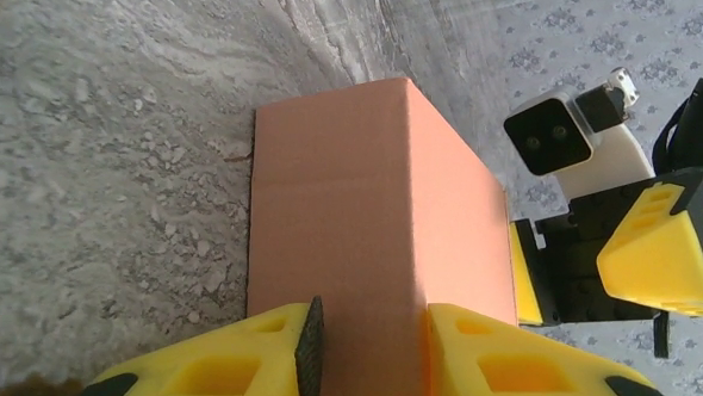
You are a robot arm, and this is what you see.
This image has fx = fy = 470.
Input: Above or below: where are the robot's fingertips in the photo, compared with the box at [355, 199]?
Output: The robot's fingertips appear below the box at [355, 199] in the photo.
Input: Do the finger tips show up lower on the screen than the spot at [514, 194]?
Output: Yes.
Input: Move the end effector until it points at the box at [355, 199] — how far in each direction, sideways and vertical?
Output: To point right at the box at [355, 199], I need to shift 0.3 cm to the left and 2.0 cm up.
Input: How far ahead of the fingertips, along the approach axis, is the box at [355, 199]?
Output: In the gripper's forward direction, the gap from the tips to the box at [355, 199] measures 1.6 cm.
